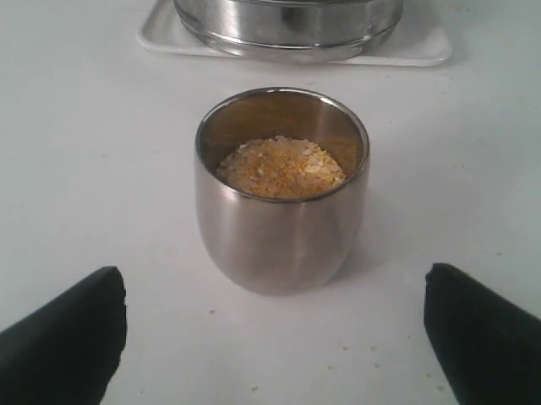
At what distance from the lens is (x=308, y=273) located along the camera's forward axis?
171 millimetres

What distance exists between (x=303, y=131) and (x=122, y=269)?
0.368 ft

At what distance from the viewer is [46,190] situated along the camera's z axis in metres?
0.242

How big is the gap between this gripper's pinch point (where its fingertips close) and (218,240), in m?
0.054

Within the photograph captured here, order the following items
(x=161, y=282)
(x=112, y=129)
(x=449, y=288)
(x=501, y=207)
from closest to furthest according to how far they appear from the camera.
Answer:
1. (x=449, y=288)
2. (x=161, y=282)
3. (x=501, y=207)
4. (x=112, y=129)

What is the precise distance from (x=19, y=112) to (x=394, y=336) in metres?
0.278

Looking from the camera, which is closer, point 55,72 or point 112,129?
point 112,129

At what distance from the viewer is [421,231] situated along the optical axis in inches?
9.02

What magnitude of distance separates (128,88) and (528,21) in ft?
1.220

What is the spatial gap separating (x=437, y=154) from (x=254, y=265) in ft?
0.536

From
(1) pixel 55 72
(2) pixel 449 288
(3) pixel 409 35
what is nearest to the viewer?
(2) pixel 449 288

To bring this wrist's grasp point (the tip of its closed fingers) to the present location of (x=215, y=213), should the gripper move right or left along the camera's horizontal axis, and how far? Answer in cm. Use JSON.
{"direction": "left", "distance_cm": 2.2}

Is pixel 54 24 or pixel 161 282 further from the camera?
pixel 54 24

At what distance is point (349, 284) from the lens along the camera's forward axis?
20.5cm

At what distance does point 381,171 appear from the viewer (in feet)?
0.853

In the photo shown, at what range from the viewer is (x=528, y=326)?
0.270ft

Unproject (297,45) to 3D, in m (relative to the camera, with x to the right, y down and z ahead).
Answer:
(0.020, -0.101, 0.306)

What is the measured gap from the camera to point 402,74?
0.335m

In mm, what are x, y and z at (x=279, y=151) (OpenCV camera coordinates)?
(5, -15, 193)

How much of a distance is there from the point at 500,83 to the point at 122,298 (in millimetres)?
325

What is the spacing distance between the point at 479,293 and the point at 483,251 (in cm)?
14.1

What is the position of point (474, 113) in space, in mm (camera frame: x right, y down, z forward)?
(147, -50, 301)

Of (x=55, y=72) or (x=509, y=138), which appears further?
(x=55, y=72)

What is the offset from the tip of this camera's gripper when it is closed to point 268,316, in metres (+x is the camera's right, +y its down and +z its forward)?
(-0.002, 0.030, 0.073)

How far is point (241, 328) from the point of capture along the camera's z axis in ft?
0.619

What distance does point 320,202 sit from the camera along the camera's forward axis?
0.145 m

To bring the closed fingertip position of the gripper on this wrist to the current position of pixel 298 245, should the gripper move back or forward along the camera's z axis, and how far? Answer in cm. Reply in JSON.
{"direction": "forward", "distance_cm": 3.8}
